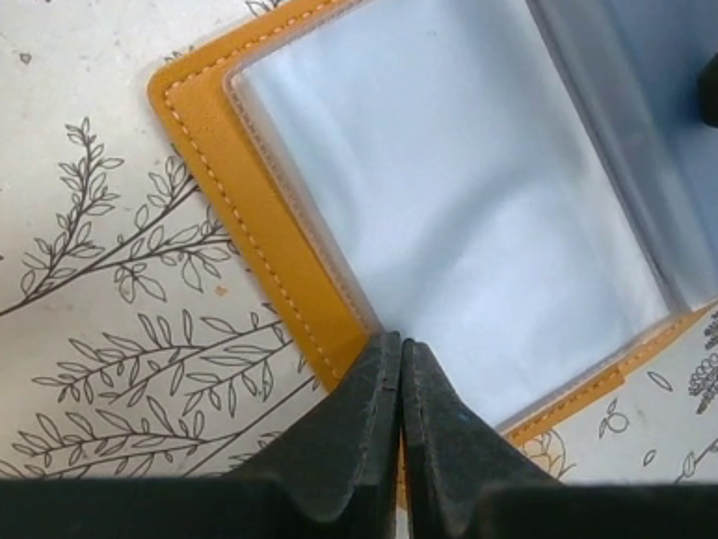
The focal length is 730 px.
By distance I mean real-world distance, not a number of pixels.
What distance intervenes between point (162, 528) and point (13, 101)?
4.76 inches

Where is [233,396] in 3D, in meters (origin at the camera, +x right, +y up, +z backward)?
(-0.025, -0.026, -0.149)

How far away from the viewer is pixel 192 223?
0.143m

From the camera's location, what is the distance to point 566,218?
0.155 metres

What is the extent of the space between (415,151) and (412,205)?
0.011 meters

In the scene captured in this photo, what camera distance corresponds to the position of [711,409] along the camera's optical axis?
0.175 m

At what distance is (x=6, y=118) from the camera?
13.4 centimetres

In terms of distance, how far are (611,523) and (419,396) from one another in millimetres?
75

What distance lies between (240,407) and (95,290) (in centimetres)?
3.6

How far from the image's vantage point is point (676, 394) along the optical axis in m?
0.172

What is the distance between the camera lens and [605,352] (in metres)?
0.162

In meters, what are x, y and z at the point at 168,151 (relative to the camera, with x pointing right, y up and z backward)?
(-0.036, 0.022, -0.140)

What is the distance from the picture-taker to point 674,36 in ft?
0.496

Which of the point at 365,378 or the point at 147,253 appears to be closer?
the point at 365,378

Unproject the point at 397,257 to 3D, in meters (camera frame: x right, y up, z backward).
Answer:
(0.008, 0.002, -0.149)

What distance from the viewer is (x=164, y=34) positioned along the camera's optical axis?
0.137 metres

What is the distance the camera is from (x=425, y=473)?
0.080 metres

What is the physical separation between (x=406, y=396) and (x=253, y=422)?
5.1 cm

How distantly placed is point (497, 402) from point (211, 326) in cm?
6.3

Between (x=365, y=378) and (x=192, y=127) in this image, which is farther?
(x=192, y=127)

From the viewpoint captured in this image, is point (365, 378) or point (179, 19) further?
point (179, 19)
